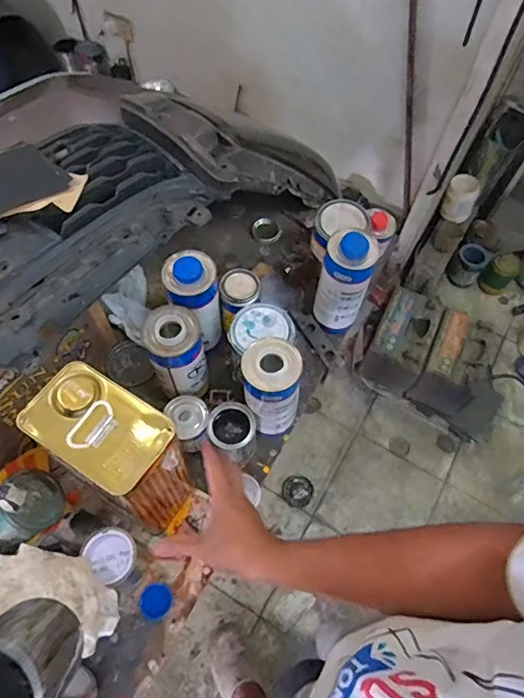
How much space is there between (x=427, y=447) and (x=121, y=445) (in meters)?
1.28

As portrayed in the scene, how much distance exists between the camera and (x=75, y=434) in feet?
1.83

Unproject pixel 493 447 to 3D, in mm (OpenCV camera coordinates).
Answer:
(758, 323, 1588)

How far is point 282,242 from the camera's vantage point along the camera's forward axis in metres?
1.04

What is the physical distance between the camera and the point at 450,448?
5.270 ft

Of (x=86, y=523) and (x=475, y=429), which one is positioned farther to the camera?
(x=475, y=429)

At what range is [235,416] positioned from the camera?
0.78 metres

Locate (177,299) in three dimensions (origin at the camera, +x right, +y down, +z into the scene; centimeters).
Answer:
(-13.1, -7.7, 75.5)

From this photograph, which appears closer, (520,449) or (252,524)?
(252,524)

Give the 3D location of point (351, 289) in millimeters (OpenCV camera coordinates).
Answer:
(149, -99, 803)

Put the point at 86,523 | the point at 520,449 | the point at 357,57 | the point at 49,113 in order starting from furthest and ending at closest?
the point at 520,449, the point at 357,57, the point at 49,113, the point at 86,523

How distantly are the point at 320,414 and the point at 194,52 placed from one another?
54.94 inches

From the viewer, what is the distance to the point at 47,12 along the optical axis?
2059mm

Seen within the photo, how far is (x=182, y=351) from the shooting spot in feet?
2.27

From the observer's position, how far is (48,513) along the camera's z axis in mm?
654

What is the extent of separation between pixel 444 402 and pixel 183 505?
3.610 ft

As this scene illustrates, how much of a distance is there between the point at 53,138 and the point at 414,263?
1.24 m

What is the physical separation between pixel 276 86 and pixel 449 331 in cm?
101.2

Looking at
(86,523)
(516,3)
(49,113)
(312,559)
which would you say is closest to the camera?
(312,559)

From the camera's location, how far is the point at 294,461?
59.62 inches

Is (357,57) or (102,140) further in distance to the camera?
(357,57)

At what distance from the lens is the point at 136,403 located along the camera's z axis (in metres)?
0.58

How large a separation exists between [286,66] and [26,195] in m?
1.22
